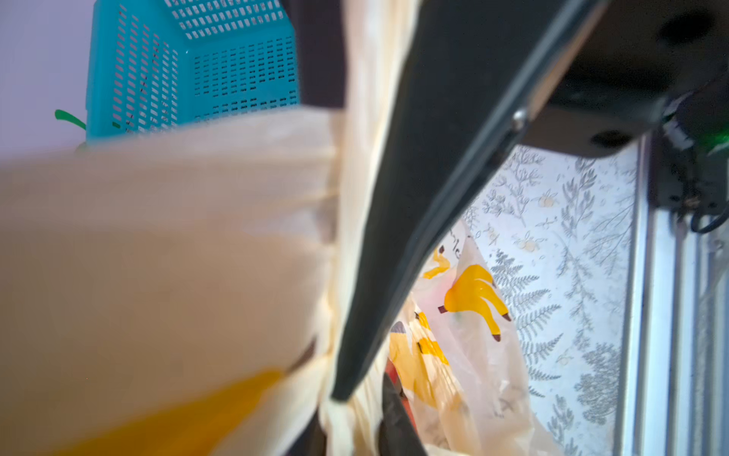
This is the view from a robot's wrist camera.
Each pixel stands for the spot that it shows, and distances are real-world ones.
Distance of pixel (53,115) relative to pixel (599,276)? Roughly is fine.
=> roughly 73cm
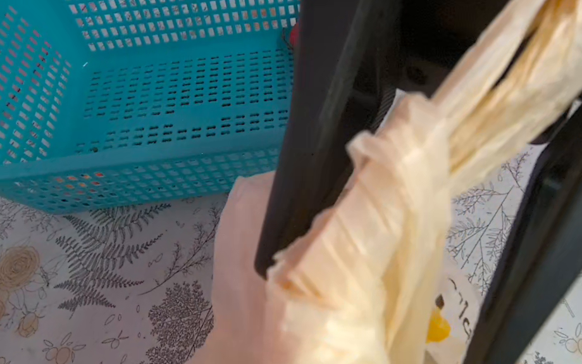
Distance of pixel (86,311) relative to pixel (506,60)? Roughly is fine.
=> roughly 39cm
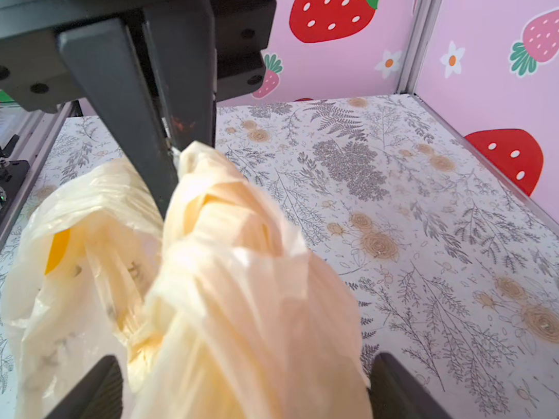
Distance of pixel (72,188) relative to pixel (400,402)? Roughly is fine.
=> roughly 13cm
